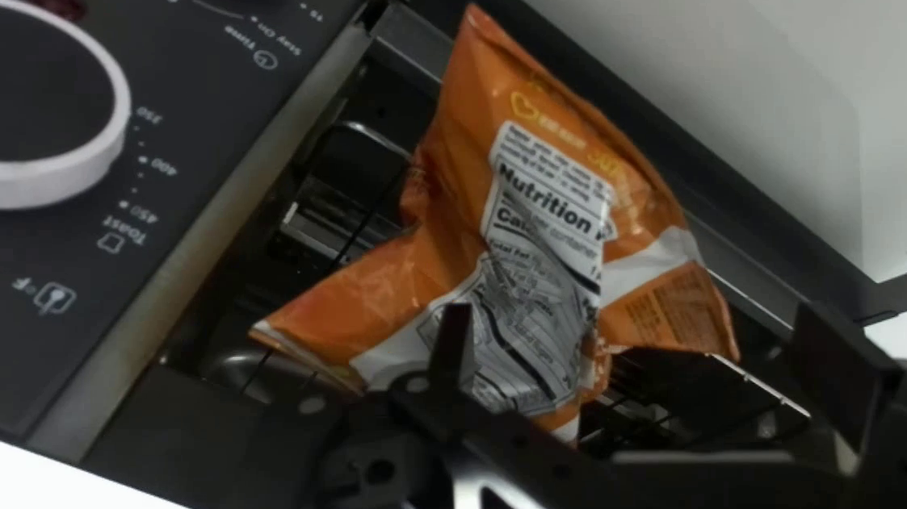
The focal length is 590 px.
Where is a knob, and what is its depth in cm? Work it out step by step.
Position in the image: (62, 78)
Edge pixels: (65, 20), (65, 198)
Size in the image = 198 - 20 = 178 px
True size ~ 3.7 cm
Depth = focal length * true size / size in the image = 590 * 3.7 / 178 = 12.3 cm
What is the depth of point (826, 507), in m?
0.085
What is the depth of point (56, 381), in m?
0.111
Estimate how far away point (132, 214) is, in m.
0.130
